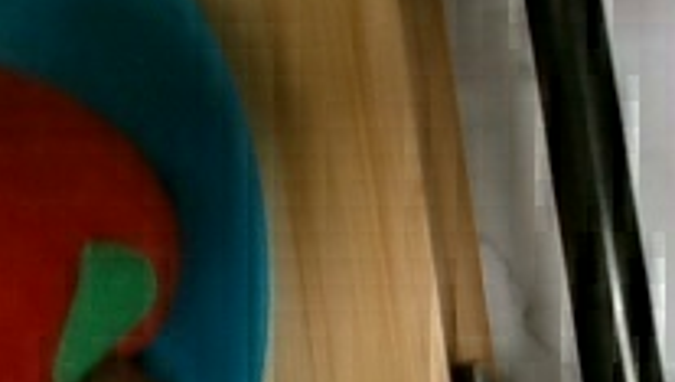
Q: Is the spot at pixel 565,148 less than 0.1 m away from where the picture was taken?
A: No
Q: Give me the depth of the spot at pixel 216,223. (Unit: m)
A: 0.212
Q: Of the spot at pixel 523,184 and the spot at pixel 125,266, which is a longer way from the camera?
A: spot at pixel 523,184
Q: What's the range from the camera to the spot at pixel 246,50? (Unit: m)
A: 0.234
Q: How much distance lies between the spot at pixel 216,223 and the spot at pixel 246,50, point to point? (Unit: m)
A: 0.044
